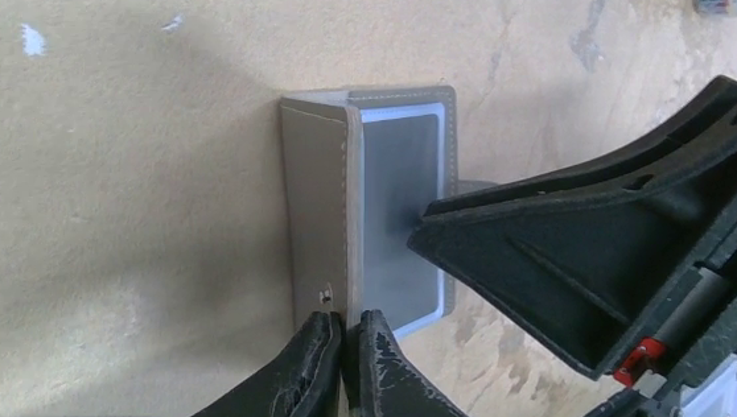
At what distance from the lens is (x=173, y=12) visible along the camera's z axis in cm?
16.4

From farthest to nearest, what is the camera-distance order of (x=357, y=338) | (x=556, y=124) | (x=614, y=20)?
(x=614, y=20)
(x=556, y=124)
(x=357, y=338)

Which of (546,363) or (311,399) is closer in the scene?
(311,399)

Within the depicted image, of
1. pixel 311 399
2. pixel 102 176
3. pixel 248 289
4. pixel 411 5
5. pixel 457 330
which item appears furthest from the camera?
pixel 457 330

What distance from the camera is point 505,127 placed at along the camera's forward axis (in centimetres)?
27.6

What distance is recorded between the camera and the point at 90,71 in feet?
0.499

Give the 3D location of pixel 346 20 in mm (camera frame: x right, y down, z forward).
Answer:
(-8, -67, 204)

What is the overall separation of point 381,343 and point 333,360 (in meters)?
0.012

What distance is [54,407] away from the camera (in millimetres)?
158

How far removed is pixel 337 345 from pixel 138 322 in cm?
7.5

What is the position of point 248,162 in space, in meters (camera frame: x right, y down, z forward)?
(-0.039, -0.015, 0.187)

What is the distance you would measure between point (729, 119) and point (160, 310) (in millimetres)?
180

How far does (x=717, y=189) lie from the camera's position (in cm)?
16.3

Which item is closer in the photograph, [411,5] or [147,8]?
[147,8]

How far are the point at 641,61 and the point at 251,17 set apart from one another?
27.9 centimetres

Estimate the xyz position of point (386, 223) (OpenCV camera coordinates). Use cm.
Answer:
(0.7, 0.6, 22.0)

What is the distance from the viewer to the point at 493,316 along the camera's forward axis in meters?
0.295

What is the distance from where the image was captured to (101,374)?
0.165 m

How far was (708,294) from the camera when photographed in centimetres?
16.9

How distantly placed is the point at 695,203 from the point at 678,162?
0.013 m

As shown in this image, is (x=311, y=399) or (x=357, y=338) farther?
(x=357, y=338)

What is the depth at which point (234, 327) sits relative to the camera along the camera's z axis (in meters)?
0.192
